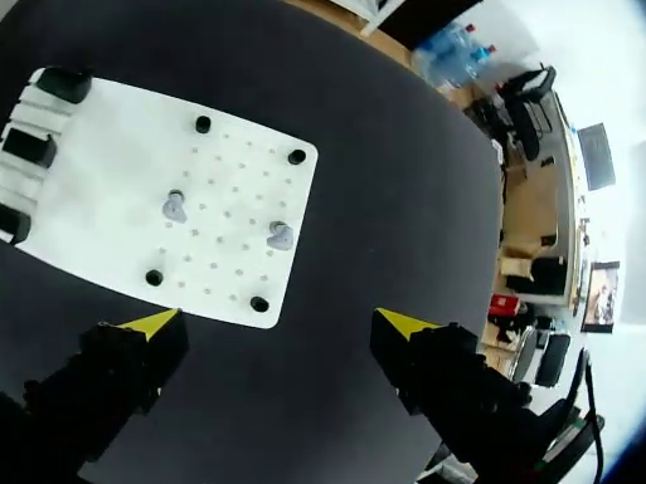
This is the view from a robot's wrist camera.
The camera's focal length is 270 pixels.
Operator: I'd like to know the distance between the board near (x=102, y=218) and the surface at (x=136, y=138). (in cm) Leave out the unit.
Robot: 6.6
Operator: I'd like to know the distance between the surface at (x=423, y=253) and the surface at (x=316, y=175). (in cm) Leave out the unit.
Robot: 15.2
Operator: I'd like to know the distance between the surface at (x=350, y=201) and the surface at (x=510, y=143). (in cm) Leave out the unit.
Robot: 222.4
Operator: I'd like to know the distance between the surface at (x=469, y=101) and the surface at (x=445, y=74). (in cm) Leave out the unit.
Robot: 51.7
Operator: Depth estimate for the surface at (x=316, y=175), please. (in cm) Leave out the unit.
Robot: 22.5
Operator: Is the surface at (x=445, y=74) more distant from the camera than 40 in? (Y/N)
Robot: Y
